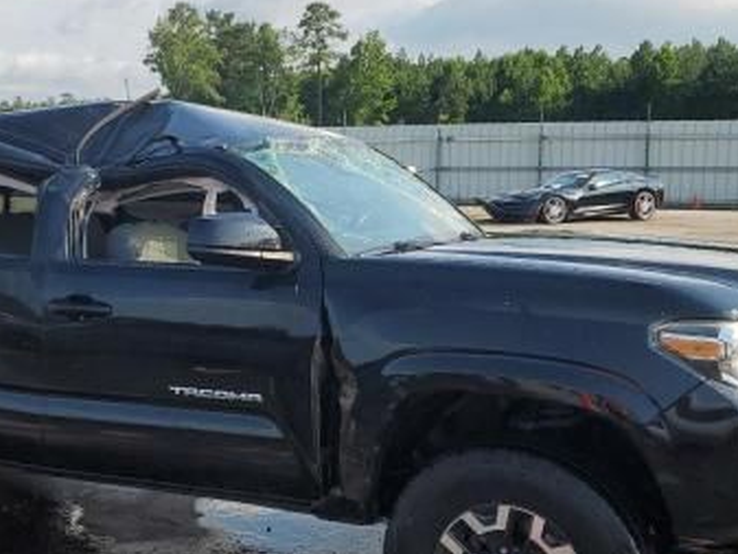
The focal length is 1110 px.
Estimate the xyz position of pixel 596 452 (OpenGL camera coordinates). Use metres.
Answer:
(0.71, -0.55, -3.57)

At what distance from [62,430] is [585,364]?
1922 mm

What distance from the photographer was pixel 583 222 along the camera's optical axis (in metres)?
25.8

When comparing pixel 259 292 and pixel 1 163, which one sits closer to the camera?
pixel 259 292

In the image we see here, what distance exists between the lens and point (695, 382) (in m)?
3.24

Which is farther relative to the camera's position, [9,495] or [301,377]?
[9,495]

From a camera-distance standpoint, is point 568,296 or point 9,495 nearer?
point 568,296

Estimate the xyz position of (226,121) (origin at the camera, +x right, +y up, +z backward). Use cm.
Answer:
(-57, 62, -442)

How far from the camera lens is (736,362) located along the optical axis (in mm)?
3279

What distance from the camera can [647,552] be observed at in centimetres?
340

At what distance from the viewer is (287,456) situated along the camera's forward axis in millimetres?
3678

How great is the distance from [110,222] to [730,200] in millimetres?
33230

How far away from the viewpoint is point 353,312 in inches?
142

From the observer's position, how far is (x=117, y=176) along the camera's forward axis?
4.20 meters

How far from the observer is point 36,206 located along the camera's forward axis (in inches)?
167

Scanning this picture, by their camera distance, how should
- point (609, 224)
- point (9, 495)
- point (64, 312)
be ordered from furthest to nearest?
1. point (609, 224)
2. point (9, 495)
3. point (64, 312)

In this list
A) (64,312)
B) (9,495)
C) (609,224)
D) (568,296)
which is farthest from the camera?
(609,224)

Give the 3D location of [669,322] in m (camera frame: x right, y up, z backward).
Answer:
(0.86, -0.13, -3.29)

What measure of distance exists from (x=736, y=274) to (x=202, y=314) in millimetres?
1721

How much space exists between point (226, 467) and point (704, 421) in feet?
5.07

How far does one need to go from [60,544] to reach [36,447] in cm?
100

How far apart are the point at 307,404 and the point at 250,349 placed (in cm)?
27

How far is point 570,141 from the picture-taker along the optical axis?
1453 inches
